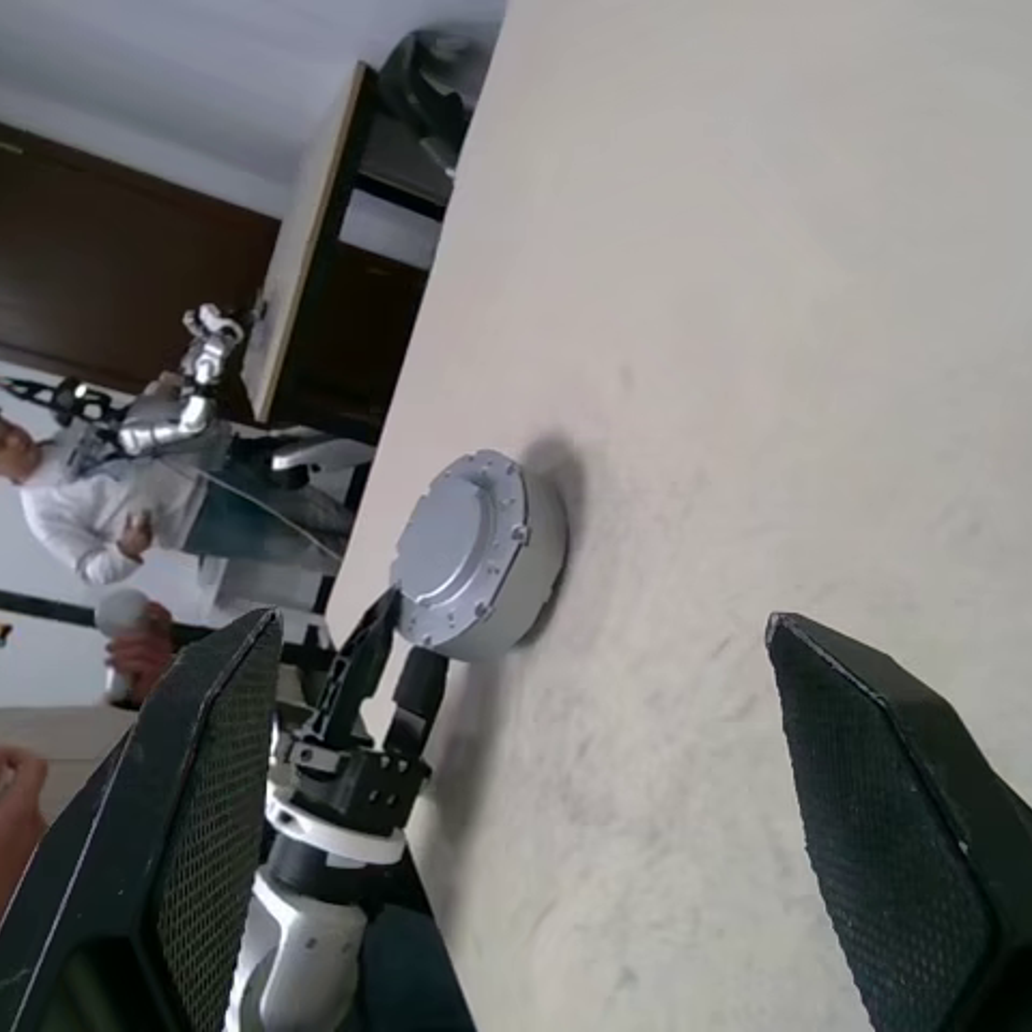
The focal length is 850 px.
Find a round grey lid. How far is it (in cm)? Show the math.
Pixel: (465, 536)
Edges: (411, 640), (505, 459)
Size in the image = sqrt((505 - 411)^2 + (640 - 459)^2) = 204 px
Real size ≈ 9.2 cm
Depth = focal length * real size / size in the image = 850 * 9.2 / 204 = 38.3 cm
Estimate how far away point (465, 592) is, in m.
0.366
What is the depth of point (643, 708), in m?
0.281
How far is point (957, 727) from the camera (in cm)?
7.6
